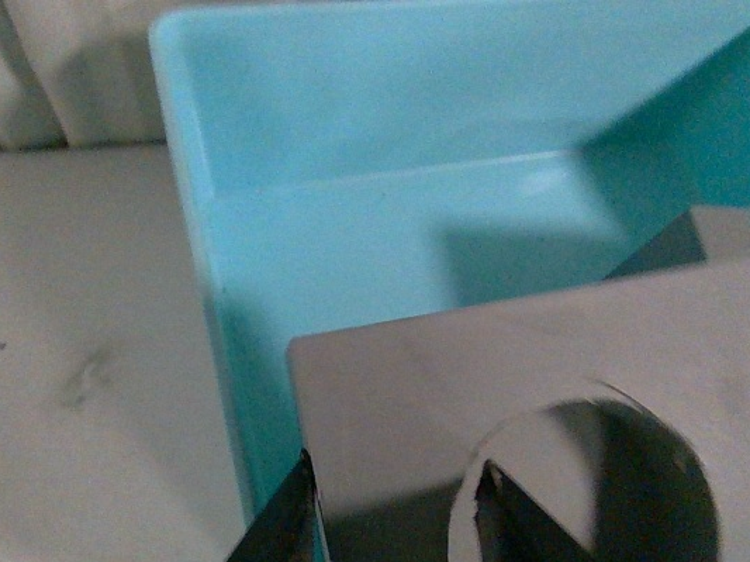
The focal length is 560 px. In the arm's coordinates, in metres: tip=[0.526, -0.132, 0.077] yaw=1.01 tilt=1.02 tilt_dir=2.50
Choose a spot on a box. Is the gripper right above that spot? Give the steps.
Box: at (408, 402)
Going straight down, the gripper lands at: (383, 464)
Error right in the picture ≈ 0.002 m
Error up in the picture ≈ 0.007 m
Picture right, in the arm's axes = (cos(yaw), sin(yaw)) = (cos(1.01), sin(1.01)) = (0.532, 0.847)
Picture up, in the arm's axes = (-sin(yaw), cos(yaw)) = (-0.847, 0.532)
Move = error right × picture right + error up × picture up = 0.002 × (0.532, 0.847) + 0.007 × (-0.847, 0.532) = (-0.005, 0.005) m
New position = tip + move = (0.526, -0.132) + (-0.005, 0.005) = (0.521, -0.127) m
Distance to move = √((-0.005)² + 0.005²) = 0.007 m
Lined up (within 0.02 m)? 0.007 < 0.02, so yes
